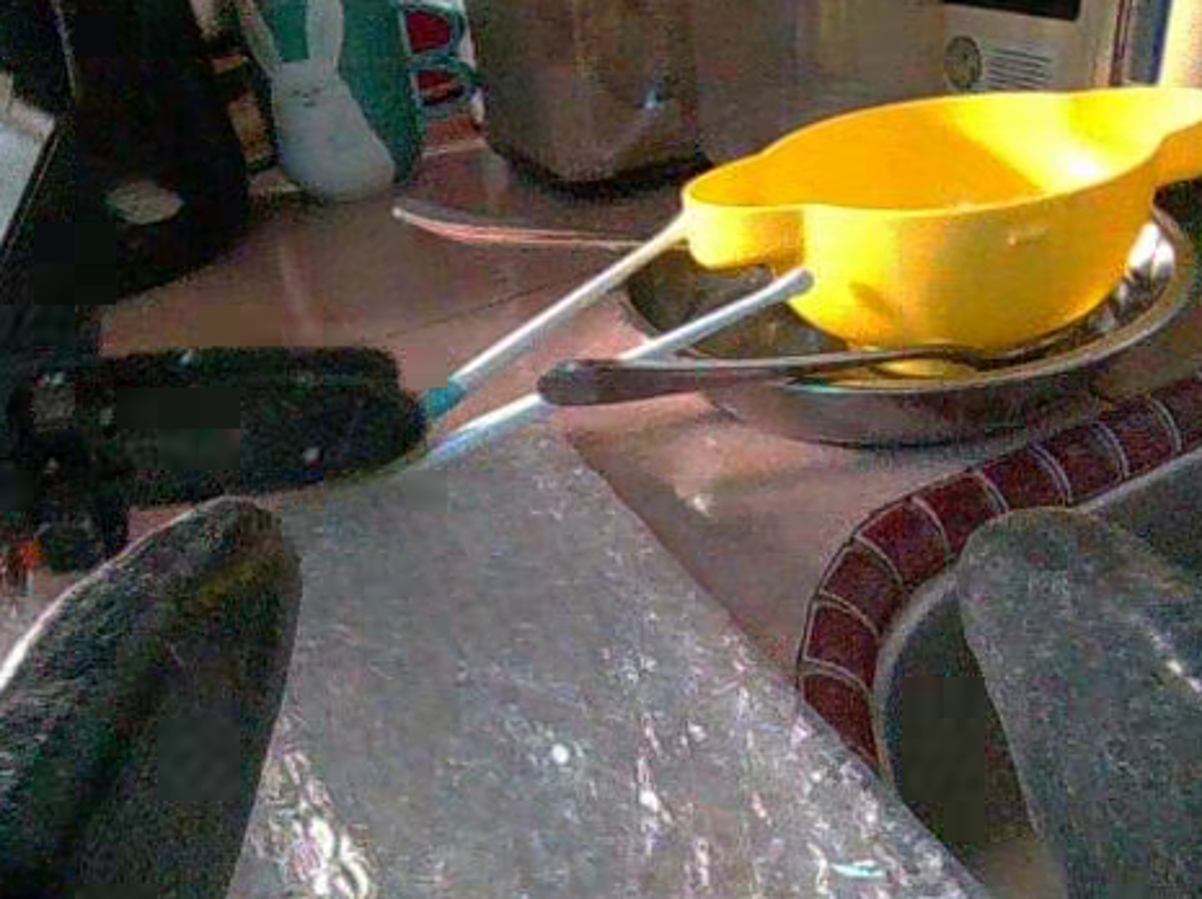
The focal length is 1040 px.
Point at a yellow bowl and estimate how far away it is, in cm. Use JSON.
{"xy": [975, 220], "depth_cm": 24.6}
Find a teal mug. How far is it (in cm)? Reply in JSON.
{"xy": [378, 65], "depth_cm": 48.8}
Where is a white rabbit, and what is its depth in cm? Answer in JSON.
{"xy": [332, 151], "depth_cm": 50.5}
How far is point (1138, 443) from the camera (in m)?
0.27
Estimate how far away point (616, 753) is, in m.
0.18
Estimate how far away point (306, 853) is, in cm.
17.8
